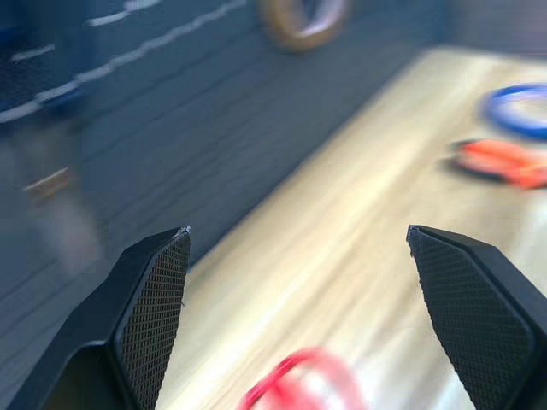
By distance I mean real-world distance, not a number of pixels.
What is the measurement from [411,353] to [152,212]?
231 mm

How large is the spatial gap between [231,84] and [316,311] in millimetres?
204

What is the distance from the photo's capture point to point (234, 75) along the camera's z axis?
0.271 m

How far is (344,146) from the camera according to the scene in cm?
42.7

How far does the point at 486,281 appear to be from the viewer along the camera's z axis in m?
0.069

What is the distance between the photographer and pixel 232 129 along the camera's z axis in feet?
0.973

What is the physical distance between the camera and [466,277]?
0.075 metres

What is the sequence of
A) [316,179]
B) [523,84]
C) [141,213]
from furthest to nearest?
[523,84], [316,179], [141,213]

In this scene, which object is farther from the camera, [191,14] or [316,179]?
[316,179]

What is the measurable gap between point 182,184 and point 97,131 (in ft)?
0.279

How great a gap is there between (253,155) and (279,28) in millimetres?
114

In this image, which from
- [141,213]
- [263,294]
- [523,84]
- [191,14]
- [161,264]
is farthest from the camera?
[523,84]

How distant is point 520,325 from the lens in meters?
0.060

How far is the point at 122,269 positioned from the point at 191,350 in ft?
0.813

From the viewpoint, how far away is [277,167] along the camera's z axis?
375mm

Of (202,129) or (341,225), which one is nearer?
(202,129)

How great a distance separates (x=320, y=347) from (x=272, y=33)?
26.3 centimetres

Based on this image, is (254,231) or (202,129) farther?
(254,231)

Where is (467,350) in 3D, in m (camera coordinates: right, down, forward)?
(0.044, 0.033, 0.076)

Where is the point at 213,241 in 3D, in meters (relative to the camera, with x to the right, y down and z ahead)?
(-0.061, 0.036, 0.347)

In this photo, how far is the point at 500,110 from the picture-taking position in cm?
43.9

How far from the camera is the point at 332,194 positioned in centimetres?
37.7

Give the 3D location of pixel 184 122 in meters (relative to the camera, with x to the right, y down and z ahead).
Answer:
(-0.067, -0.063, 0.254)
